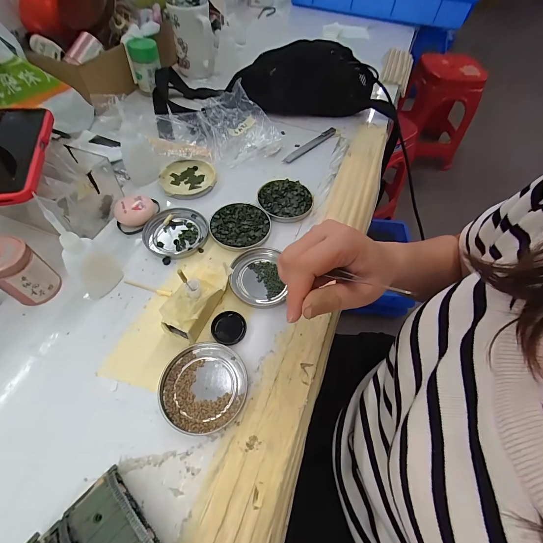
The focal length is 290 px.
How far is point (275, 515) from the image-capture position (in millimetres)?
225

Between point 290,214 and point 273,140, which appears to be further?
point 273,140

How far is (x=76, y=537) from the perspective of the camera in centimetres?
20.0

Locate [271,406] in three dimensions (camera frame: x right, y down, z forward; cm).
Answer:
(0.0, 12.5, 26.7)

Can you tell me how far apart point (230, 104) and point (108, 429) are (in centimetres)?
49.7

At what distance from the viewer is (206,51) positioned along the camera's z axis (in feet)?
1.904

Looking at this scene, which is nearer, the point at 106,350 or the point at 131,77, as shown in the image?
the point at 106,350

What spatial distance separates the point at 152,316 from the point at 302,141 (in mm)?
381

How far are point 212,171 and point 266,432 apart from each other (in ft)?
1.171

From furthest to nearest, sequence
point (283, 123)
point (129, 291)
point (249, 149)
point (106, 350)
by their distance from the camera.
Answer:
1. point (283, 123)
2. point (249, 149)
3. point (129, 291)
4. point (106, 350)

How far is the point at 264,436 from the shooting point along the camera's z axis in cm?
25.3

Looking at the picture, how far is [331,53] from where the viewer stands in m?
0.483

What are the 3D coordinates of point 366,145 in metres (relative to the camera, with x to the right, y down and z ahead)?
(0.167, -0.221, 0.502)

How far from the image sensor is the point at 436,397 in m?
0.208

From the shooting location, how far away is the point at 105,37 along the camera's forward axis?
0.499m

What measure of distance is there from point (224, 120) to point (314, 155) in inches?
6.37

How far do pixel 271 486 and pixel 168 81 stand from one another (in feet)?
2.140

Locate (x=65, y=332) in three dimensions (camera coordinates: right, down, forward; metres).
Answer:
(-0.213, 0.062, 0.296)

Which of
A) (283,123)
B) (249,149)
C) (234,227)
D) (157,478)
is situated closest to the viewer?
(157,478)

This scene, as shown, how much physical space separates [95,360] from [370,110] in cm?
59.0

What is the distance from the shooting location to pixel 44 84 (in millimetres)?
403

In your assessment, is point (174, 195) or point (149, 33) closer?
point (174, 195)

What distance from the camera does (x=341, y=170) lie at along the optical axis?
45.4 centimetres
